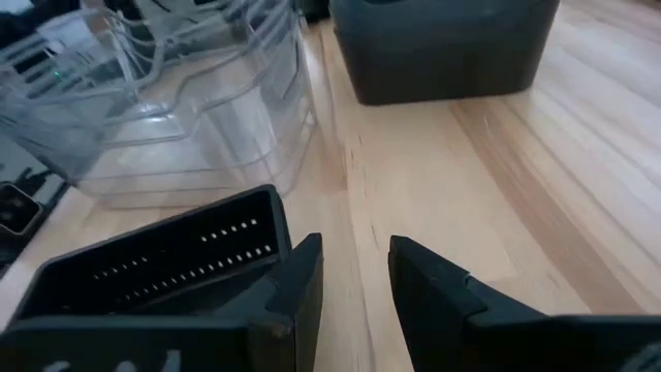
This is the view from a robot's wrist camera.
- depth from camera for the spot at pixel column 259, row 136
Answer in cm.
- Around 25.1cm
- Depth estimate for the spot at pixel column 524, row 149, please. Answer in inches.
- Around 10.6in
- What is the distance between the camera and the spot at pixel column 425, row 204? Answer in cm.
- Around 25.3cm
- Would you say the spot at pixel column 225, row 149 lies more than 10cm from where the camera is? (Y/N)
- Y
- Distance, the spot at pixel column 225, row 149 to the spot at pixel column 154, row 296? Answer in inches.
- Around 4.5in
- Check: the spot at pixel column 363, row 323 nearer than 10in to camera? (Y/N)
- Y
